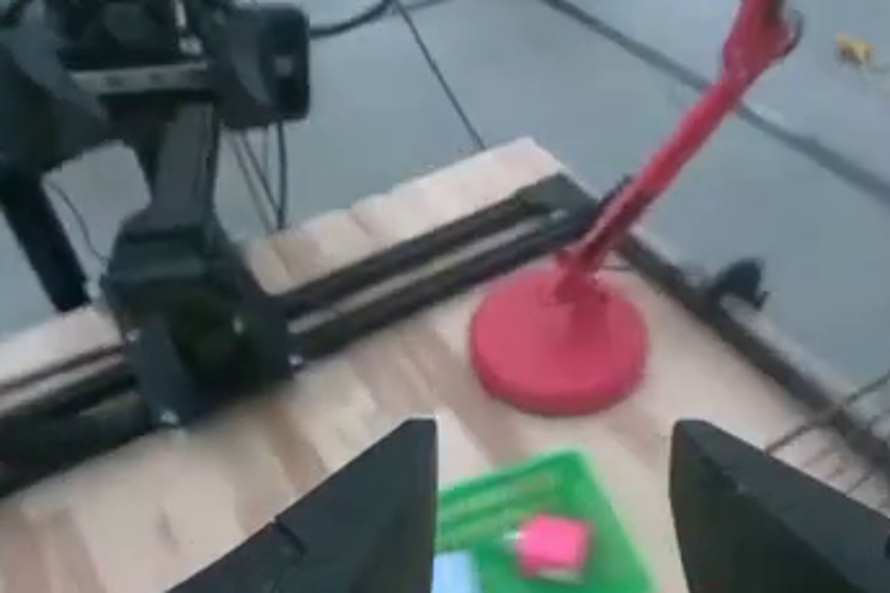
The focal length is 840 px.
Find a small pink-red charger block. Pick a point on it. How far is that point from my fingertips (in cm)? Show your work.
Where the fingertips would meet: pixel (559, 450), depth ≈ 10.9 cm
Small pink-red charger block: pixel (553, 537), depth ≈ 53.9 cm
Ahead = object depth - fingertip depth = 53.9 - 10.9 = 43.0 cm
Right of the fingertips ≈ 3.8 cm
Down from the fingertips ≈ 12.9 cm
Straight-line distance = √(ahead² + right² + down²) = √(43.0² + 3.8² + 12.9²) = 45.1 cm
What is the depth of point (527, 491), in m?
0.558
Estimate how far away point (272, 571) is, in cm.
6.5
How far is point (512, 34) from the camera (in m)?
3.014
